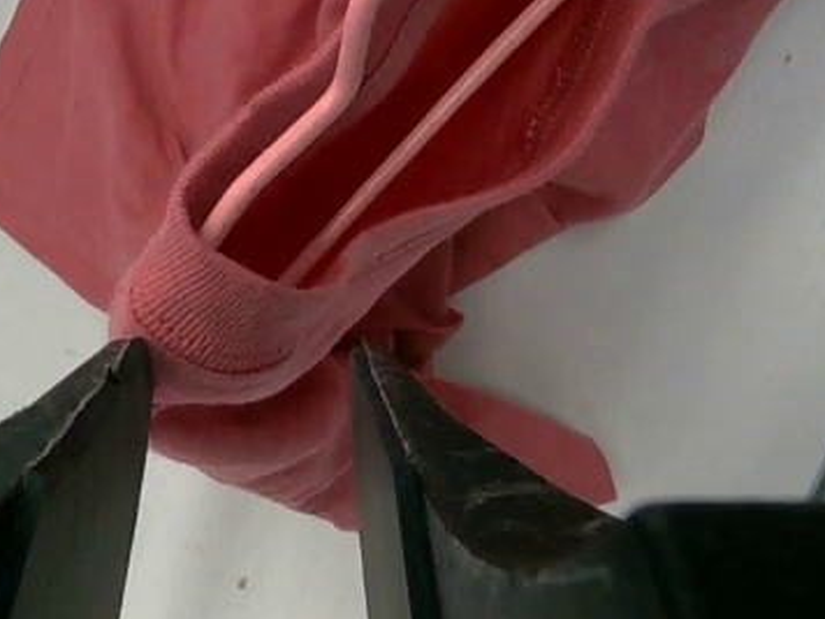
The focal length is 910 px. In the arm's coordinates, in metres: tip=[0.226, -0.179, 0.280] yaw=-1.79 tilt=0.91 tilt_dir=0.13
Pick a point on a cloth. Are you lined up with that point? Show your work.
Cloth: pixel (170, 38)
Going straight down, the gripper lands at: (246, 363)
Gap right in the picture ~ -0.168 m
Gap up in the picture ~ 0.111 m
Picture right, in the arm's axes = (cos(yaw), sin(yaw)) = (cos(-1.79), sin(-1.79)) = (-0.217, -0.976)
Picture up, in the arm's axes = (-sin(yaw), cos(yaw)) = (0.976, -0.217)
Move = gap right * picture right + gap up * picture up = -0.168 * (-0.217, -0.976) + 0.111 * (0.976, -0.217) = (0.145, 0.140) m
New position = tip + move = (0.226, -0.179) + (0.145, 0.140) = (0.371, -0.039) m
Length of the move = sqrt(0.145**2 + 0.140**2) = 0.202 m
Lined up (within 0.02 m)? 0.202 >= 0.02, so no
